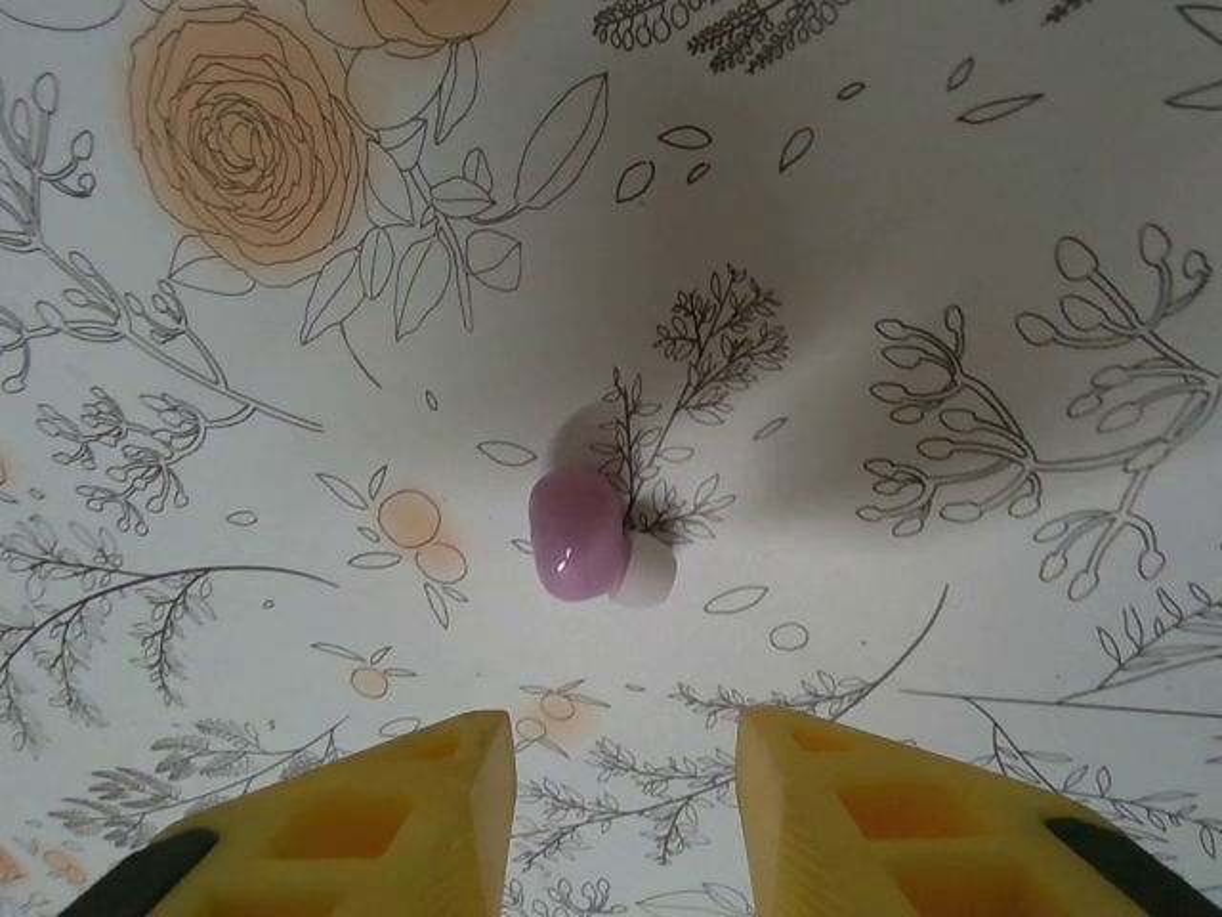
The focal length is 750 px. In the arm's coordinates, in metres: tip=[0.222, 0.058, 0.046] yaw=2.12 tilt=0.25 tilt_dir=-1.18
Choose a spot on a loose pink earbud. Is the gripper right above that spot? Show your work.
Loose pink earbud: pixel (577, 533)
Spot straight below the gripper: (666, 612)
Error right in the picture ≈ -0.013 m
Error up in the picture ≈ 0.016 m
Picture right, in the arm's axes = (cos(yaw), sin(yaw)) = (cos(2.12), sin(2.12)) = (-0.522, 0.853)
Picture up, in the arm's axes = (-sin(yaw), cos(yaw)) = (-0.853, -0.522)
Move = error right × picture right + error up × picture up = -0.013 × (-0.522, 0.853) + 0.016 × (-0.853, -0.522) = (-0.007, -0.019) m
Target = tip + move = (0.222, 0.058) + (-0.007, -0.019) = (0.215, 0.039) m
Distance to move = √((-0.007)² + (-0.019)²) = 0.02025 m
Lined up (within 0.02 m)? 0.02025 ≥ 0.02, so no
